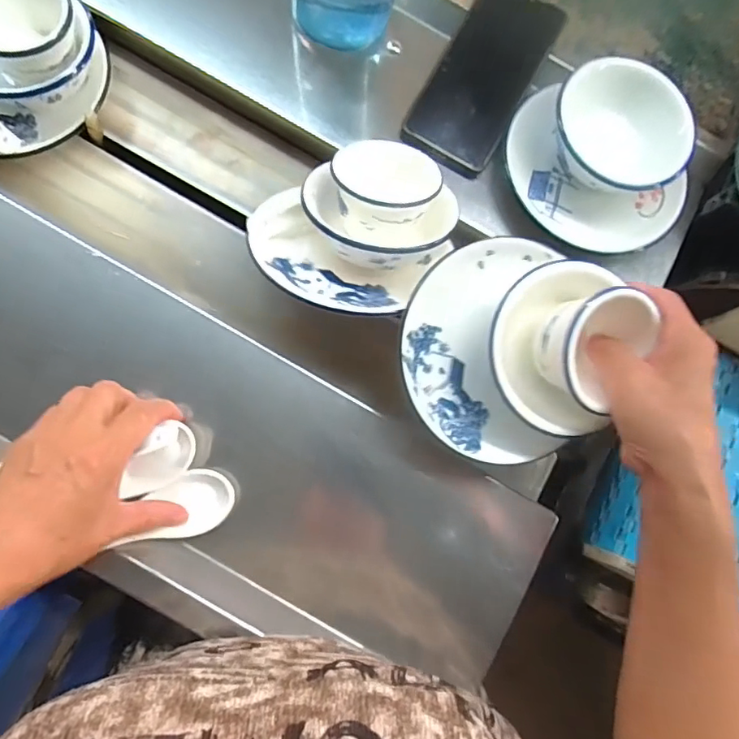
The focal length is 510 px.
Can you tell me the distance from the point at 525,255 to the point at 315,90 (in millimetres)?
301

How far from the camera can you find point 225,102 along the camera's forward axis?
44.9 cm

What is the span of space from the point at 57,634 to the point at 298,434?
0.27m

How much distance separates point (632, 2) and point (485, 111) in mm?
1702

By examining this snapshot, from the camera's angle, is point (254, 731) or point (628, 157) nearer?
point (254, 731)

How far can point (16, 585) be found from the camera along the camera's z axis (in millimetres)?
264

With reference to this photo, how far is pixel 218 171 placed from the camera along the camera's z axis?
43.7 cm

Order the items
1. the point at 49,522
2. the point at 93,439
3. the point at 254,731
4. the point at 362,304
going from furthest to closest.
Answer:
the point at 362,304
the point at 93,439
the point at 49,522
the point at 254,731

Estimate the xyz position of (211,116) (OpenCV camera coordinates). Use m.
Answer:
(-0.137, -0.220, 0.444)

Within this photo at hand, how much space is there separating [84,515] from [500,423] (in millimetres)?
269

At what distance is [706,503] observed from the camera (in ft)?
0.90

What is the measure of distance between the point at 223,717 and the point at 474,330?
269mm

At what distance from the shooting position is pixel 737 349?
40.7cm

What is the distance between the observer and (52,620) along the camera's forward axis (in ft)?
1.40

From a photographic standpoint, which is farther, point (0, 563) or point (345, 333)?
point (345, 333)

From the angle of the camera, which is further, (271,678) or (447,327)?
(447,327)

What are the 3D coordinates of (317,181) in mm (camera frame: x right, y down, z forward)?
(-38, -138, 375)

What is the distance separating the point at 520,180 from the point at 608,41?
1.49m

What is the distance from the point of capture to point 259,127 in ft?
1.48

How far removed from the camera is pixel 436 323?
35.6 cm

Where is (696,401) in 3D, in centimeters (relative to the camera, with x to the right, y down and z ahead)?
(18.7, 1.8, 29.3)

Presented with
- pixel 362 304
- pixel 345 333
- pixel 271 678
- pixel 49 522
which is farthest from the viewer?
pixel 345 333

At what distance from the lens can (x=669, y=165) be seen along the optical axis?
0.40 metres
